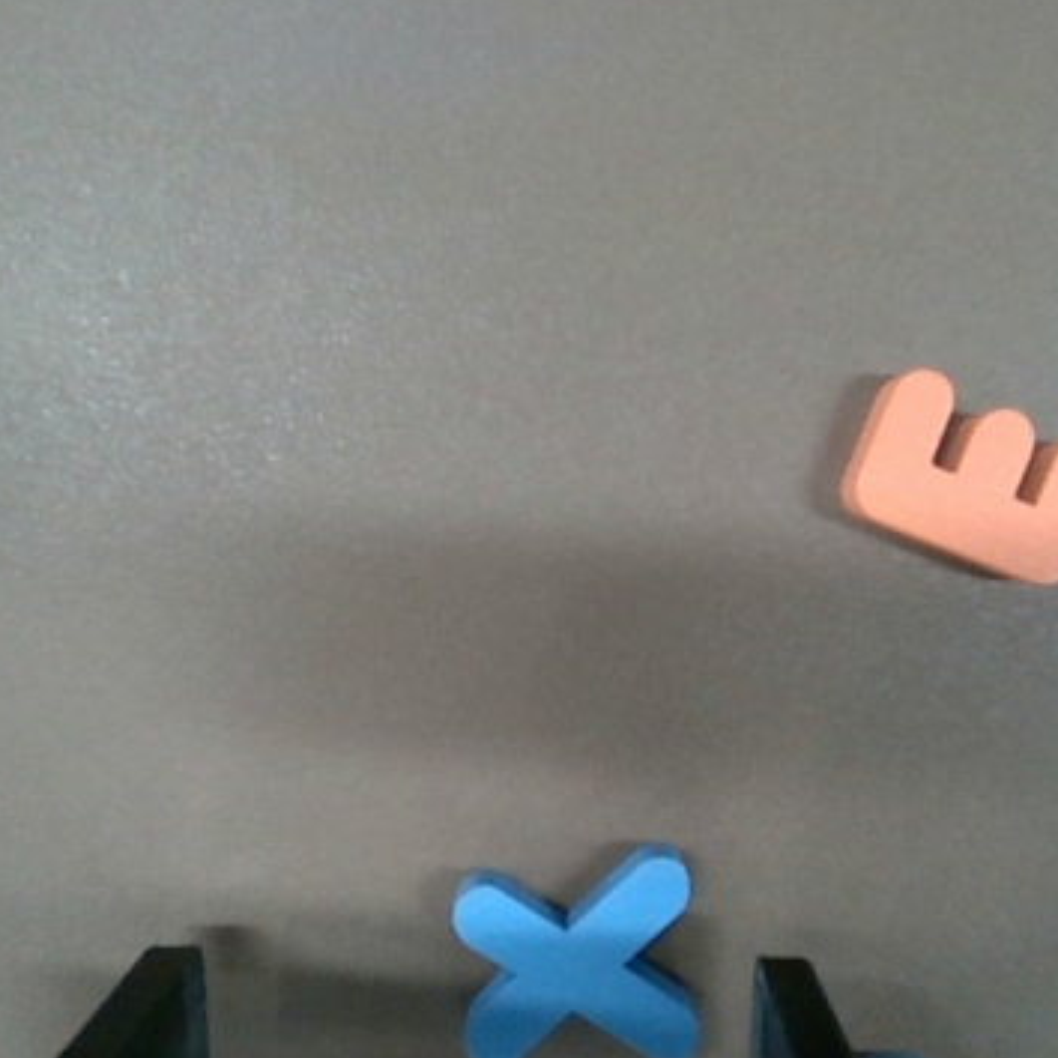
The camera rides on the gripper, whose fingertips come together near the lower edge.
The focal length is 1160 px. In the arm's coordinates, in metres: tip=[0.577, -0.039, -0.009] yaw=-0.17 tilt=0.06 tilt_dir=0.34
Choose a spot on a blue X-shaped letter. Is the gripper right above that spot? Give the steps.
Blue X-shaped letter: at (572, 960)
Spot straight below the gripper: (477, 1030)
Error right in the picture: about 0.013 m
Error up in the picture: about 0.012 m
Picture right, in the arm's axes = (cos(yaw), sin(yaw)) = (cos(-0.17), sin(-0.17)) = (0.986, -0.169)
Picture up, in the arm's axes = (-sin(yaw), cos(yaw)) = (0.169, 0.986)
Move = error right * picture right + error up * picture up = 0.013 * (0.986, -0.169) + 0.012 * (0.169, 0.986) = (0.015, 0.010) m
Target = tip + move = (0.577, -0.039) + (0.015, 0.010) = (0.592, -0.029) m
Distance to move = sqrt(0.015^2 + 0.010^2) = 0.018 m
Lined up (within 0.02 m)? 0.018 < 0.02, so yes
